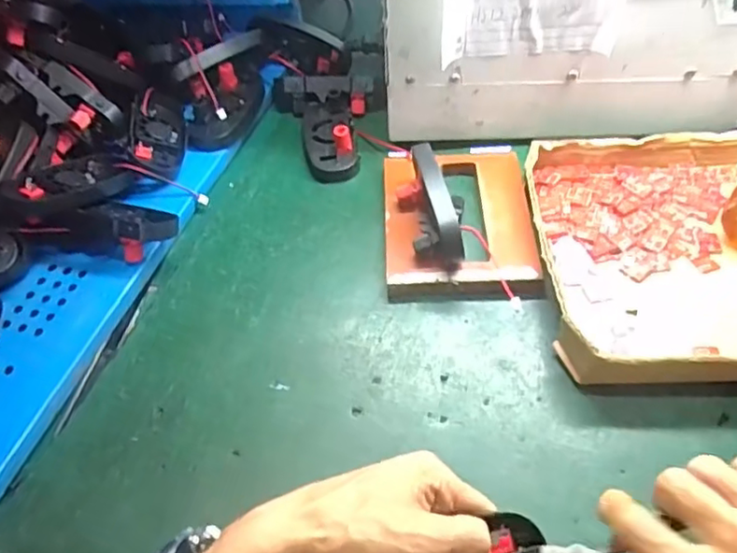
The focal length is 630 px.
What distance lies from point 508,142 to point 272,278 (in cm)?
25.5

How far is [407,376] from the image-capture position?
45.5 cm

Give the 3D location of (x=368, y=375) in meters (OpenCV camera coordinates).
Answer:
(0.000, 0.072, 0.457)

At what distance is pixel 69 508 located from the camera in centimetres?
40.6

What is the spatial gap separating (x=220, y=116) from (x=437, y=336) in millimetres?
301

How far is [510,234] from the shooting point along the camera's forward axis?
51.8cm

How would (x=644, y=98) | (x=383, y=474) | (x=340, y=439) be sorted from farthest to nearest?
(x=644, y=98)
(x=340, y=439)
(x=383, y=474)

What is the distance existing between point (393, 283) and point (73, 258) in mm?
266

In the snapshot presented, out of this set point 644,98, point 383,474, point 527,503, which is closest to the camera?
point 383,474

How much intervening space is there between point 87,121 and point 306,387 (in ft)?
1.071

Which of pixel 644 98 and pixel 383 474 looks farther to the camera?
pixel 644 98

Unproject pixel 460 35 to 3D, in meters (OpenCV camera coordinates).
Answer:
(0.074, -0.195, 0.512)

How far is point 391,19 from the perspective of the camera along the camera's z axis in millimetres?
505

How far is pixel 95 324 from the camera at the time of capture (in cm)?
48.6

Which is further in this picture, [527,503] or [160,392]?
[160,392]

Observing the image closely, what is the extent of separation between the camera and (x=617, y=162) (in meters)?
0.559

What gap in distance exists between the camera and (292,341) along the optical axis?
18.95 inches

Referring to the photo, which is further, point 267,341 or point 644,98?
point 644,98

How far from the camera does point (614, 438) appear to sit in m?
0.418

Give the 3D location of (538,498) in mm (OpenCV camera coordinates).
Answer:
(106, 138, 395)

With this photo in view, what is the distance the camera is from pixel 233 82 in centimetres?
63.4

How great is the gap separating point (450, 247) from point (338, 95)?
233 mm

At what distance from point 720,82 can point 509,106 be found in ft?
0.580
